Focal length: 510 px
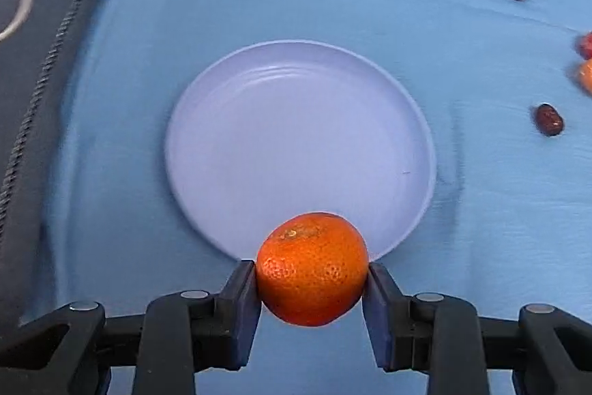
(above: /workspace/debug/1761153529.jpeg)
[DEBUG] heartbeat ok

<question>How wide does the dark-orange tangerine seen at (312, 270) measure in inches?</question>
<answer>1.2</answer>
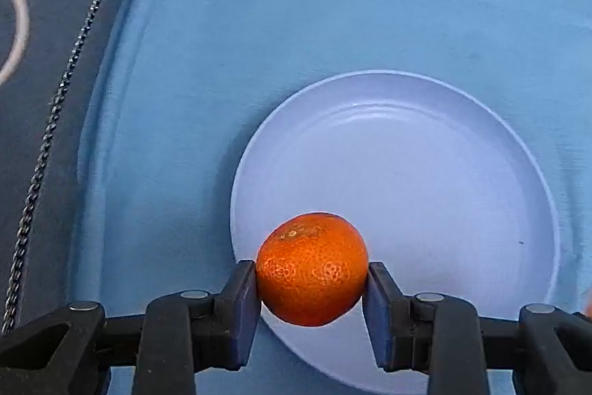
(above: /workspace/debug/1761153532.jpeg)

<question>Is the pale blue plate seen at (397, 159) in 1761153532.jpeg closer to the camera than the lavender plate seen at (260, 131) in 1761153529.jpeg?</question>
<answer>Yes</answer>
